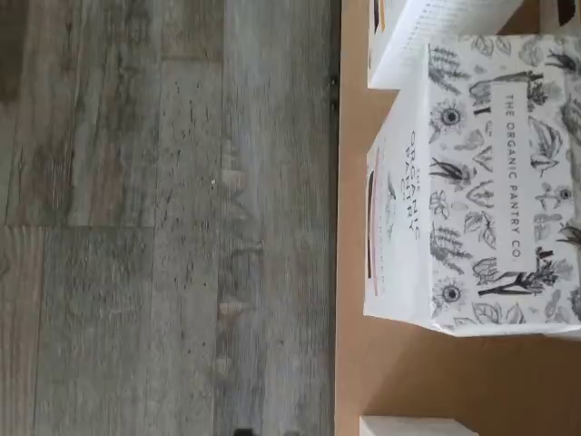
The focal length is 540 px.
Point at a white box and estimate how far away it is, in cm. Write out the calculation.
Position in the image: (470, 199)
Opposite edges: (472, 37), (472, 334)
Size in the image = 334 - 37 = 297 px
Real size: about 12.1 cm
Distance from the camera = focal length * real size / size in the image = 540 * 12.1 / 297 = 22.0 cm
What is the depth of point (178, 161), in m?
0.474
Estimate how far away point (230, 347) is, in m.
0.454
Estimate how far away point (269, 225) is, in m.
0.470
